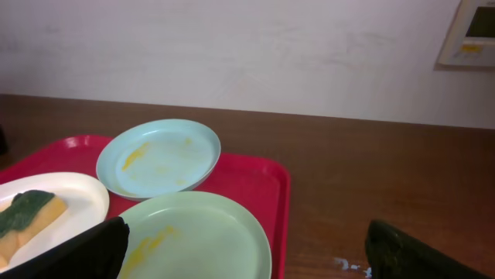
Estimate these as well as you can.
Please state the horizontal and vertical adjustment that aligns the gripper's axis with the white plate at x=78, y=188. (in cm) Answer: Move the gripper 23.3 cm left and 13.6 cm down.
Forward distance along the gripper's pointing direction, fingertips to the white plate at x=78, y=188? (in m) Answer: Around 0.212 m to go.
